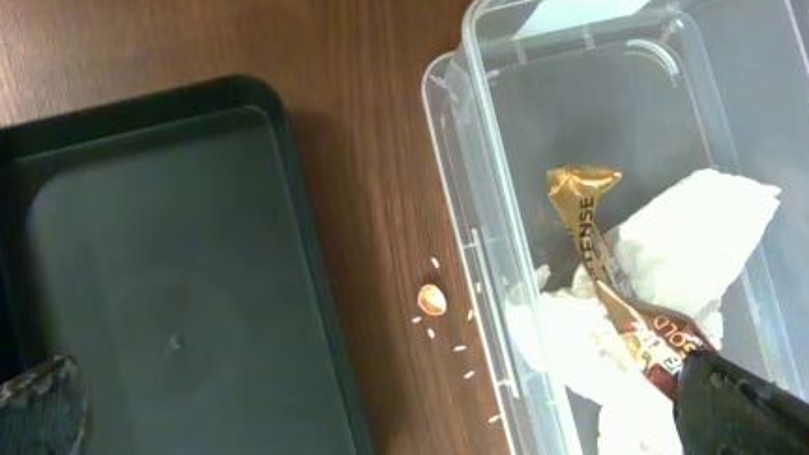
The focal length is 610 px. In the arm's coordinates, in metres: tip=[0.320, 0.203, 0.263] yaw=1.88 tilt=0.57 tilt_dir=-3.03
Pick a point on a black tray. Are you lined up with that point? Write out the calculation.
Black tray: pixel (120, 214)
Where the gripper would land: (327, 276)
Gap right in the picture ≈ -0.121 m
Gap up in the picture ≈ 0.033 m
Picture right, in the arm's axes = (cos(yaw), sin(yaw)) = (cos(1.88), sin(1.88)) = (-0.304, 0.953)
Picture up, in the arm's axes = (-sin(yaw), cos(yaw)) = (-0.953, -0.304)
Move = gap right · picture right + gap up · picture up = -0.121 · (-0.304, 0.953) + 0.033 · (-0.953, -0.304) = (0.005, -0.125) m
New position = tip + move = (0.320, 0.203) + (0.005, -0.125) = (0.325, 0.078) m
Length of the move = √(0.005² + (-0.125)²) = 0.125 m
Lined up (within 0.02 m)? 0.125 ≥ 0.02, so no
